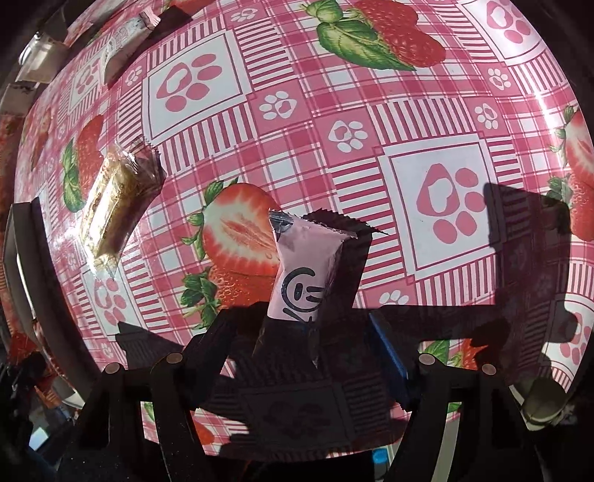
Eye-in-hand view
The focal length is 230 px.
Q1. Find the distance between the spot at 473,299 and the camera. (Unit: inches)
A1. 4.2 in.

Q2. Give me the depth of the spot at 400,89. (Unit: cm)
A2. 9.0 cm.

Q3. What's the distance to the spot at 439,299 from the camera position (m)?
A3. 0.109 m.

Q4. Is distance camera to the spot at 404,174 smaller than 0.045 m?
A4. No.

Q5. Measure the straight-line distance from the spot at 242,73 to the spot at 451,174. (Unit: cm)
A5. 12.5 cm.

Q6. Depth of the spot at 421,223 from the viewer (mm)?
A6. 103 mm.

